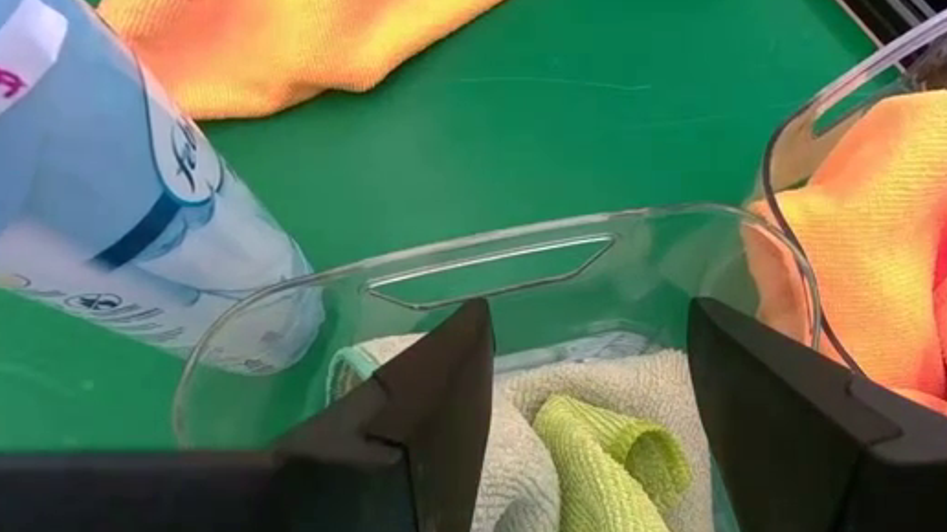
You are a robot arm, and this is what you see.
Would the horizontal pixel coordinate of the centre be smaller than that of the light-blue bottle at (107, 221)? no
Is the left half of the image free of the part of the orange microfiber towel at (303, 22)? no
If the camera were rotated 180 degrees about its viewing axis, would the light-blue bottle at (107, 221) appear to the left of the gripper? no
